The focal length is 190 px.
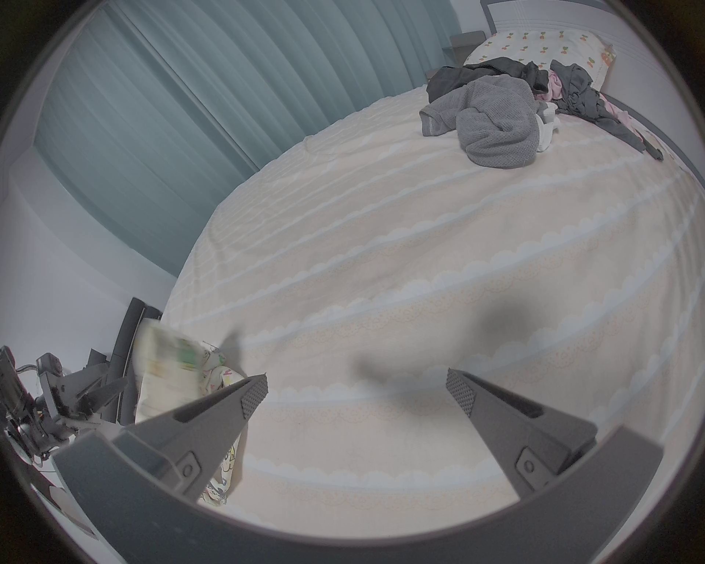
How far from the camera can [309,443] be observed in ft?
0.46

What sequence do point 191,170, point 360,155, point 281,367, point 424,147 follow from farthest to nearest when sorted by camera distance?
point 191,170 → point 360,155 → point 424,147 → point 281,367

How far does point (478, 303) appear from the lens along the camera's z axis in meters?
0.14

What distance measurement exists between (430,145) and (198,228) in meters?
1.92

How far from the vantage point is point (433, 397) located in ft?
0.40

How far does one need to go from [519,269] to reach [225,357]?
39.0 cm

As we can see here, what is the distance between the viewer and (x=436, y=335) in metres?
0.14

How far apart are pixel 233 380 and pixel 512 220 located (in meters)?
0.37

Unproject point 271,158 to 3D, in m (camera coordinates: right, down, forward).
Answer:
(-0.557, -0.856, 1.102)

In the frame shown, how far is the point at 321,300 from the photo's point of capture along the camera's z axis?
219 millimetres

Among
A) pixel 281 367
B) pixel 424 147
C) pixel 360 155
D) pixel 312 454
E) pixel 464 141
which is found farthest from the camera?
pixel 360 155

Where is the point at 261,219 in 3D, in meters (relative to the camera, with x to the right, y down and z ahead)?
(-0.240, -0.168, 0.461)

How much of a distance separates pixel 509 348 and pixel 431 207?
0.576ft

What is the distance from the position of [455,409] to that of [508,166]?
294mm

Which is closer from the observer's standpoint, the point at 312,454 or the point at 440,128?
the point at 312,454

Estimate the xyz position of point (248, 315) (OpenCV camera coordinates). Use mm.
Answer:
(-165, 52, 277)

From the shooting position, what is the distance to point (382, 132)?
40.1 centimetres

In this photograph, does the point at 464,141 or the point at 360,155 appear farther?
the point at 360,155

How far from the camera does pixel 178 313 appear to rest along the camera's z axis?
0.47 metres

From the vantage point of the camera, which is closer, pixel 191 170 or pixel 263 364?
pixel 263 364

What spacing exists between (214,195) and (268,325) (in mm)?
1555

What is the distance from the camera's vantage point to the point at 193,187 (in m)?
1.10

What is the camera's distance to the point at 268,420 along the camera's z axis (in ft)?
0.55
